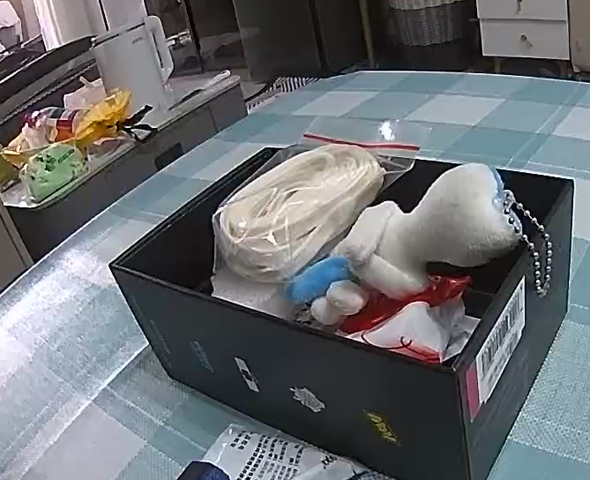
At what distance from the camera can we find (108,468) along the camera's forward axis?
9.54 inches

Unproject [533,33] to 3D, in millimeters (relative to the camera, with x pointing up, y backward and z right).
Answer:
(785, -1741, 810)

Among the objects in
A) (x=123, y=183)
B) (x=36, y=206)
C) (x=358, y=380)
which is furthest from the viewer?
(x=123, y=183)

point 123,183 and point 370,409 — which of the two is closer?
point 370,409

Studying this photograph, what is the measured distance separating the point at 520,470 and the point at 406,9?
6.878 feet

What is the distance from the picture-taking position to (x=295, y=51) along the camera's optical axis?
2.453m

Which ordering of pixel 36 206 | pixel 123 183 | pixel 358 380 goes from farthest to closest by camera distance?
pixel 123 183 → pixel 36 206 → pixel 358 380

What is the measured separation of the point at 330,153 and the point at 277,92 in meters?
2.250

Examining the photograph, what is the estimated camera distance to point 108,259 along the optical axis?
16.85 inches

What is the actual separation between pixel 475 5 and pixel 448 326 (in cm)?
210.6

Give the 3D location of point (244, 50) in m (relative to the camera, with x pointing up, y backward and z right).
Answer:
(0.946, -2.628, -0.296)

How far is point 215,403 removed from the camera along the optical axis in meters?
0.257

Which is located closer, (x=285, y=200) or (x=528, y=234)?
(x=528, y=234)

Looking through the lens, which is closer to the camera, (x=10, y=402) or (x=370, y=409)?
(x=370, y=409)

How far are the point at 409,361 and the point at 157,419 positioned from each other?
165 millimetres

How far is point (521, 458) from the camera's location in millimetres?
182

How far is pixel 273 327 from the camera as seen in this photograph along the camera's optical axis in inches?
7.10

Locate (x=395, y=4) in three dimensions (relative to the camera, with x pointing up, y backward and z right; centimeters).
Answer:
(95.1, -201.5, 34.3)

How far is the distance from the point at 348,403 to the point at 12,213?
3.398 feet

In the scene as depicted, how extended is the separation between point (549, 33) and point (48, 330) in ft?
6.177

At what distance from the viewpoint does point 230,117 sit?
1267 millimetres

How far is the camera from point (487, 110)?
1.612ft

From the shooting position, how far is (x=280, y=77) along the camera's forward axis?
2602mm
